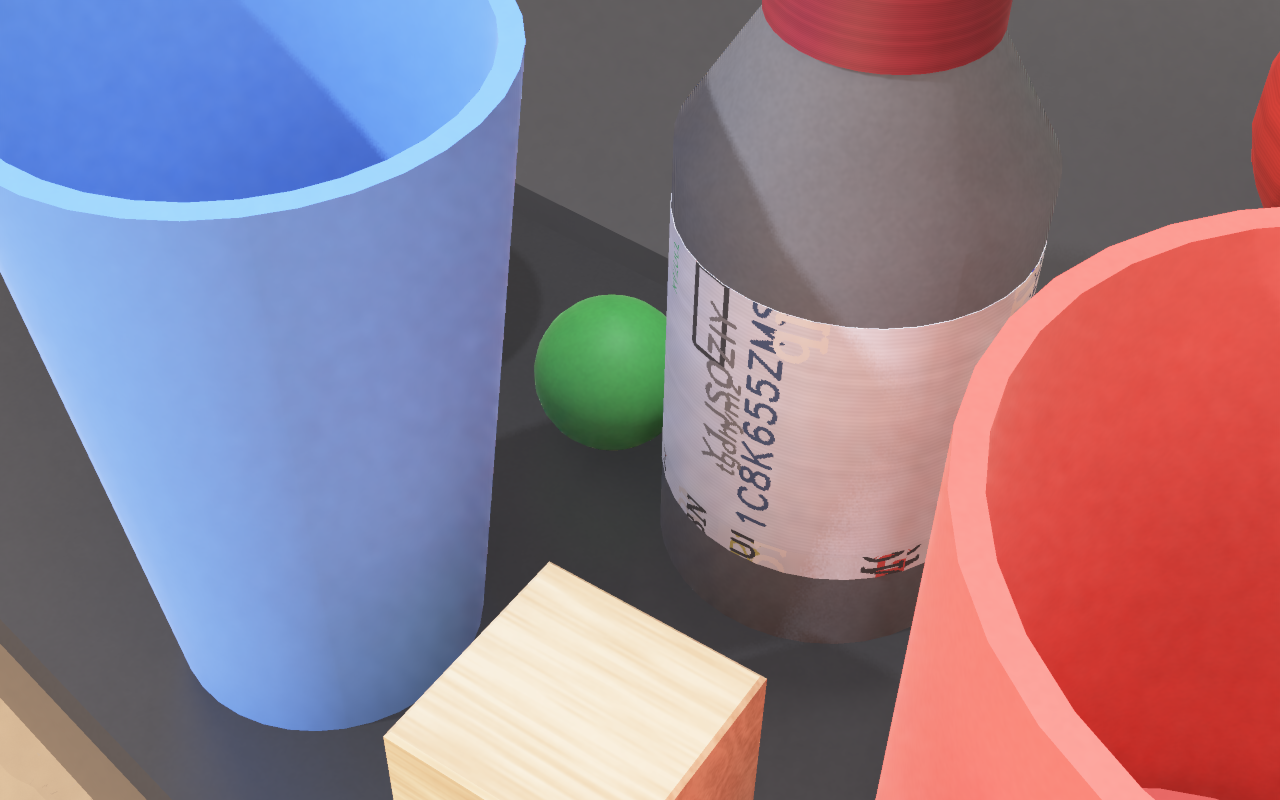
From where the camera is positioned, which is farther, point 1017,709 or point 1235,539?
point 1235,539

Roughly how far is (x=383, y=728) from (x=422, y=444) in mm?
57

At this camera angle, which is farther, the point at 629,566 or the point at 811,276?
the point at 629,566

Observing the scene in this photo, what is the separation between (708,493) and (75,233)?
10.3cm

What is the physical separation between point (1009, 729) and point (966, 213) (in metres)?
0.090

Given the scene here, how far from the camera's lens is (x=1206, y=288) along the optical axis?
157 mm

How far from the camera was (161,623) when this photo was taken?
244 millimetres

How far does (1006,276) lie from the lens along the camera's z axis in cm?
20.2

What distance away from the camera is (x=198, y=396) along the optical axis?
0.175 m

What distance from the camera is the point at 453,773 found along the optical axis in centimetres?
18.7

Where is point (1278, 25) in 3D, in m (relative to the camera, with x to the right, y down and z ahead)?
(0.143, -0.084, 0.362)

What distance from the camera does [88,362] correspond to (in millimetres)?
176

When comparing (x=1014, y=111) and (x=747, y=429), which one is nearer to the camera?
(x=1014, y=111)

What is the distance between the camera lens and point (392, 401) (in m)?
0.185

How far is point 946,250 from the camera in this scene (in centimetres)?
19.3

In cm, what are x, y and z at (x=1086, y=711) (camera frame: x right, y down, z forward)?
(5.7, 4.0, 20.7)

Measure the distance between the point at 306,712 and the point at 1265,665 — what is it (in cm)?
12.8
